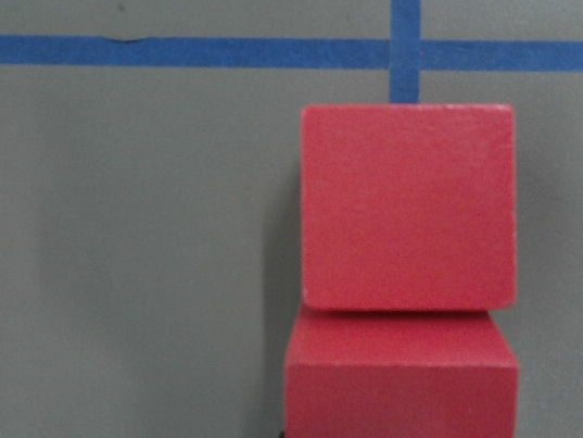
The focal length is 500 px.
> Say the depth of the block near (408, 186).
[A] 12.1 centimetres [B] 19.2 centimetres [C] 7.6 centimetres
A
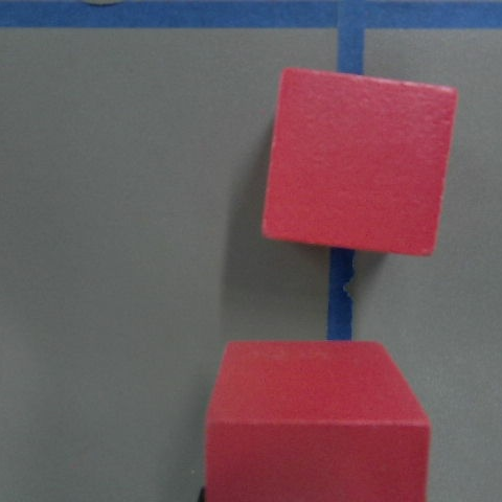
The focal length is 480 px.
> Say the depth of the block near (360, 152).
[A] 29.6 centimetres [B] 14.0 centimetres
B
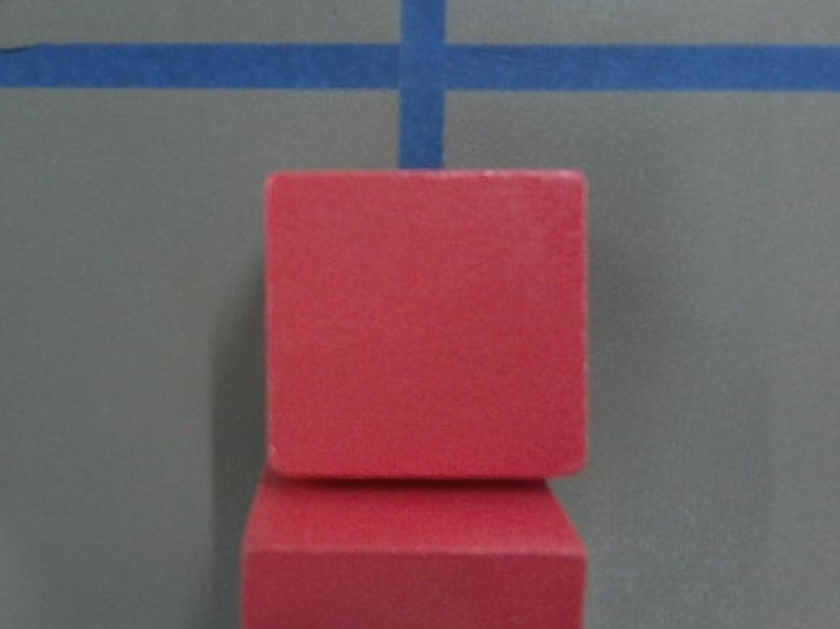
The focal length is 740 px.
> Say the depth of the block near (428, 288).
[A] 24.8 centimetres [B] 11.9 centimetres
B
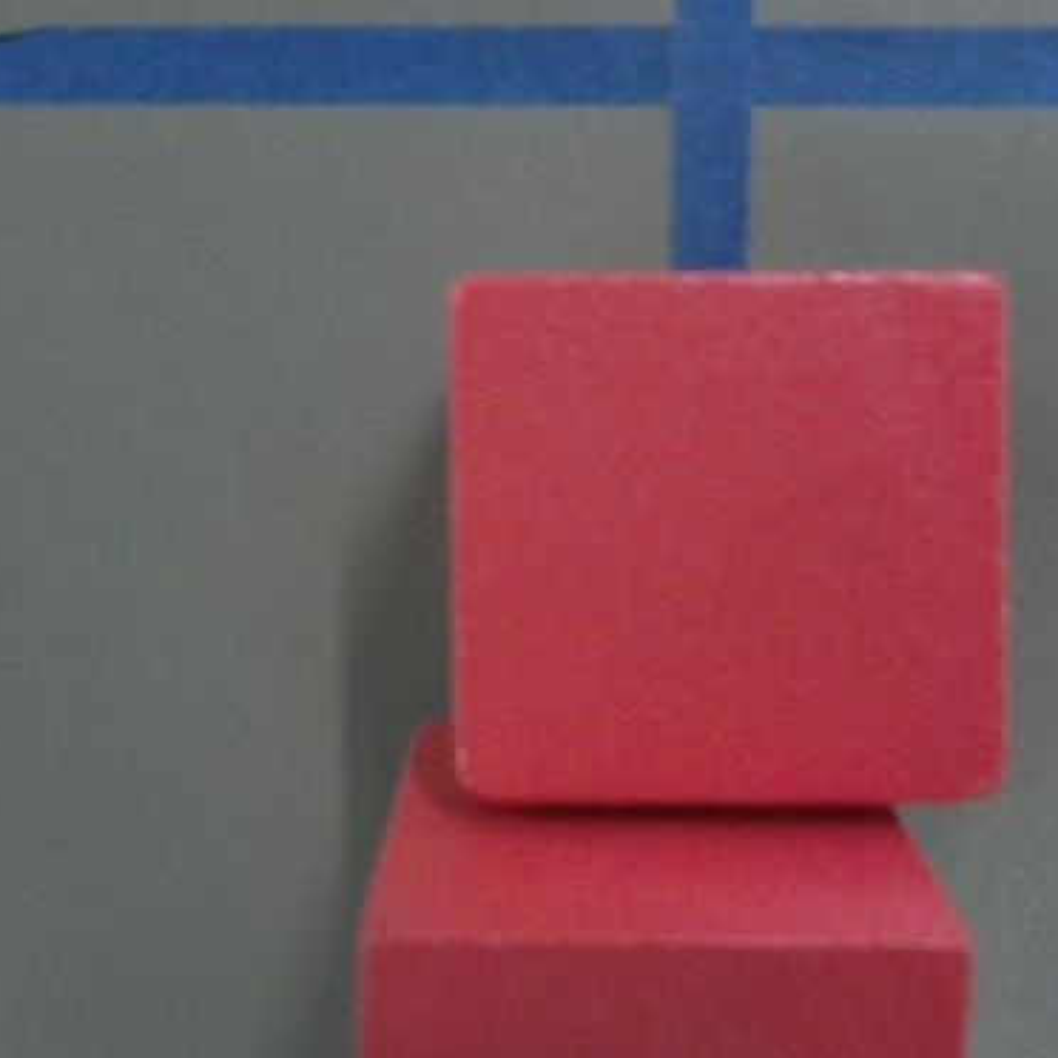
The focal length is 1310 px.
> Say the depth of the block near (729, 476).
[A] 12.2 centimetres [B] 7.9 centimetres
A
